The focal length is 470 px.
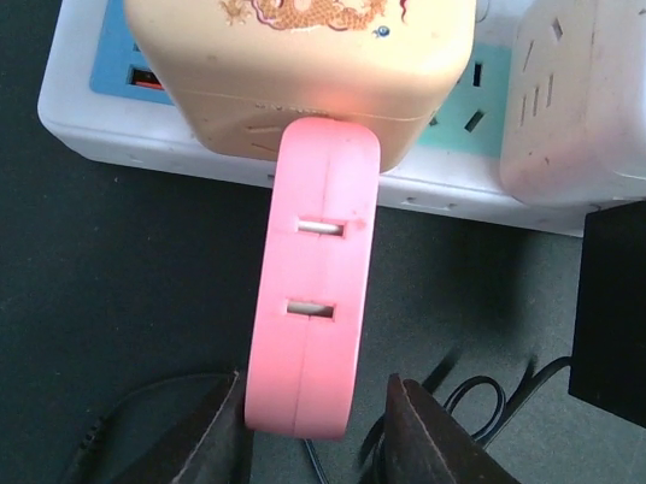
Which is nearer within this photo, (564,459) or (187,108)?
(187,108)

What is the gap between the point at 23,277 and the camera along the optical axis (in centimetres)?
14.8

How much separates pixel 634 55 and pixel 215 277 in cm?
12.1

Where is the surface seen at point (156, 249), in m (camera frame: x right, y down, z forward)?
(-0.054, 0.003, 0.152)

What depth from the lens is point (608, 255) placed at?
4.52 inches

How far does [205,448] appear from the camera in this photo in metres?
0.07

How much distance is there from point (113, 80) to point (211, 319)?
0.08 metres

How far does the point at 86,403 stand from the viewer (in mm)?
145

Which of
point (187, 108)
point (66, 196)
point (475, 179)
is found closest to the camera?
point (187, 108)

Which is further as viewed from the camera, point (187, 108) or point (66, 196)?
point (66, 196)

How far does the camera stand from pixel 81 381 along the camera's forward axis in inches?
5.72

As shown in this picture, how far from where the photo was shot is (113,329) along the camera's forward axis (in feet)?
0.48

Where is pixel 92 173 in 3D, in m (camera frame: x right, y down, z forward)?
(-0.076, -0.022, 0.153)

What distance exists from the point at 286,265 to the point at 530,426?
0.393ft

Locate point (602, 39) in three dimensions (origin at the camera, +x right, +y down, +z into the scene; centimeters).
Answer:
(5.2, -3.8, 8.8)

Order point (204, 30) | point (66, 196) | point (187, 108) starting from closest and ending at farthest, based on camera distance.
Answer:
point (204, 30) → point (187, 108) → point (66, 196)

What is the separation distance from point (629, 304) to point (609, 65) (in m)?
0.05

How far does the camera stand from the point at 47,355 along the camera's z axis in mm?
146

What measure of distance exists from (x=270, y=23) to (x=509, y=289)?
0.12 m

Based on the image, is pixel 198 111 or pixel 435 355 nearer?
pixel 198 111

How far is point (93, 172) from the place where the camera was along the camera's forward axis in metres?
0.15

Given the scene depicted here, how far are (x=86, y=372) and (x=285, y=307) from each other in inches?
4.00

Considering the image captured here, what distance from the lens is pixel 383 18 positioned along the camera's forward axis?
2.87 inches
